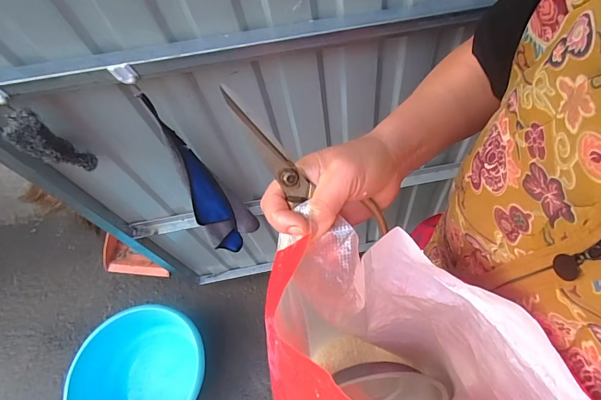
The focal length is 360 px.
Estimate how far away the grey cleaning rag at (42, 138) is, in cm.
55.5
